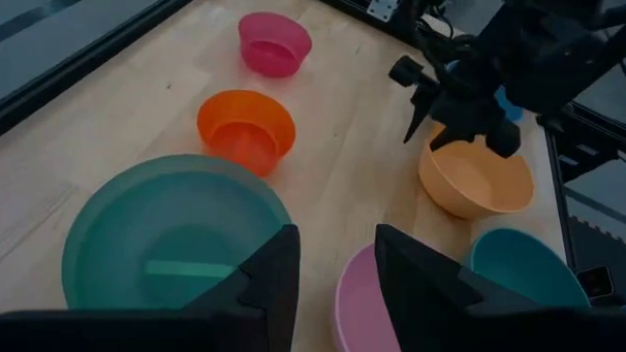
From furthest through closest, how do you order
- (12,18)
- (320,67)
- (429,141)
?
(12,18) → (320,67) → (429,141)

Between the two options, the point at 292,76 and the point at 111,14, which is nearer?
the point at 292,76

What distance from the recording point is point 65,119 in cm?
38.4

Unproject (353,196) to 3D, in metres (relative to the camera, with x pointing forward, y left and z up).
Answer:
(0.451, -0.055, -0.028)

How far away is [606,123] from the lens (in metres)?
0.76

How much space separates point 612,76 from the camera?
2.90 metres

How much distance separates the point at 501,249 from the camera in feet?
1.38

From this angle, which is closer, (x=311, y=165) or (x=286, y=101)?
(x=311, y=165)

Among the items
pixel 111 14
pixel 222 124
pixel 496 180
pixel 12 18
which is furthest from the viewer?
pixel 111 14

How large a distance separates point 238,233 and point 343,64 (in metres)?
0.41

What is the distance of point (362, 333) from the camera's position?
34.5 cm

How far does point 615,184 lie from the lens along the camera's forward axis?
2071mm

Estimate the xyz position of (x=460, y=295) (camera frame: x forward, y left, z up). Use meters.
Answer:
(0.062, -0.027, -0.022)

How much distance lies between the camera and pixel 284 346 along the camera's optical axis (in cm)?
7.6

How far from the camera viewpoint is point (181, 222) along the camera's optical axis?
0.32 m

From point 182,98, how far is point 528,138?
64.4 cm

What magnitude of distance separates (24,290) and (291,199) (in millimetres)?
271

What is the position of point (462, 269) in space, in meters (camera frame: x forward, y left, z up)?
(0.073, -0.033, -0.021)

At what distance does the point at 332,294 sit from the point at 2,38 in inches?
66.44

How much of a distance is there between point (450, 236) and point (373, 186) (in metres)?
0.13

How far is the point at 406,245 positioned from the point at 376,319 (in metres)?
0.31

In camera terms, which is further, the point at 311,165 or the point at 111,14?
the point at 111,14

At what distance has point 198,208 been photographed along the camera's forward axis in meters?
0.32
